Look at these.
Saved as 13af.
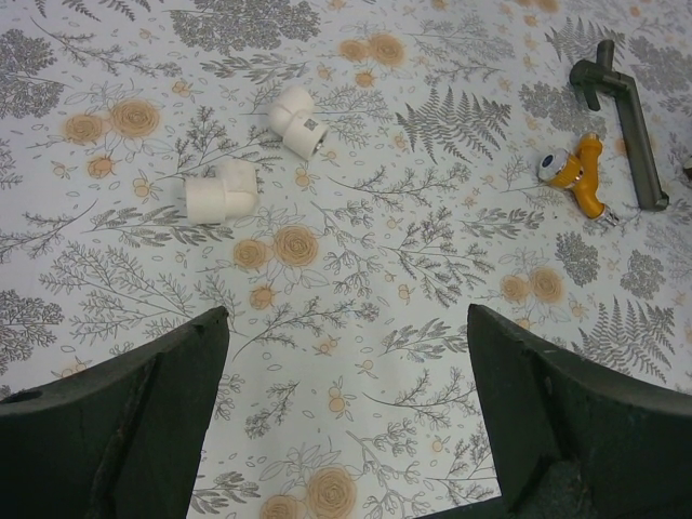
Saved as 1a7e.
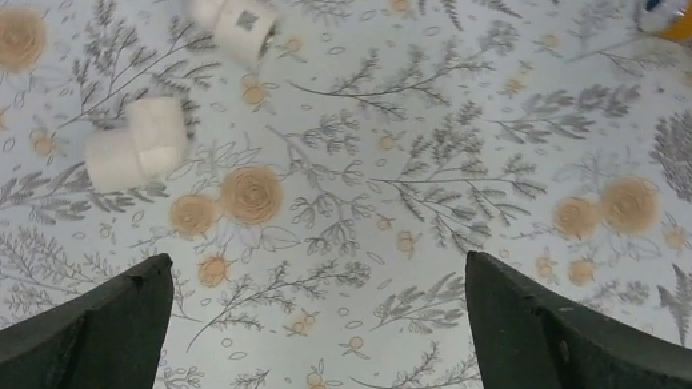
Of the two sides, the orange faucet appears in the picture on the right.
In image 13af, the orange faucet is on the right.
